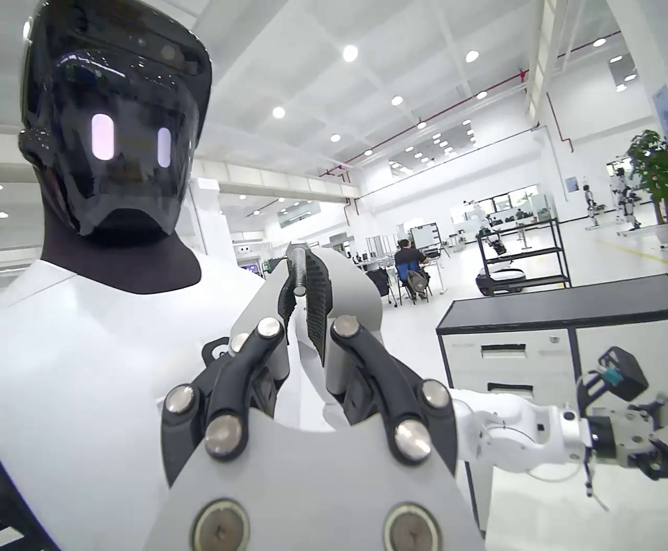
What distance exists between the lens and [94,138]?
0.203 metres

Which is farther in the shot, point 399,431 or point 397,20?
point 397,20

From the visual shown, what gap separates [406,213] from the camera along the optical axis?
662.3cm

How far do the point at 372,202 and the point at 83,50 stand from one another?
7287mm

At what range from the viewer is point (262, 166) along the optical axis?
6.079 meters

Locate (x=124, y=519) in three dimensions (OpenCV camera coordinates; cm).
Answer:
(-12.2, 15.9, 14.4)

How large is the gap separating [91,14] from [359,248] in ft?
21.466

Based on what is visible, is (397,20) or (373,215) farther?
(373,215)

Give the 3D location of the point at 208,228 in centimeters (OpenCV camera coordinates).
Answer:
(-203.3, -72.6, 458.7)

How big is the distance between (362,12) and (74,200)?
447.9cm

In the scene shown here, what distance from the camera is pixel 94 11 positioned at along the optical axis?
163 millimetres

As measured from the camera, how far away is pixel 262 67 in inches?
142.81

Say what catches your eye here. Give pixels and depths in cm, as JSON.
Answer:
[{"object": "small threaded metal bolt", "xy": [298, 261], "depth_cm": 12.6}]

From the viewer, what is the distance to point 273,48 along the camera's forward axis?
338.6 cm

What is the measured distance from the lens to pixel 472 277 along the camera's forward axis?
4.854 m

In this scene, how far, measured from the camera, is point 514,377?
27.41 inches

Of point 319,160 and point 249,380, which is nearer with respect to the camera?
point 249,380

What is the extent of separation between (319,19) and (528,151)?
5199mm
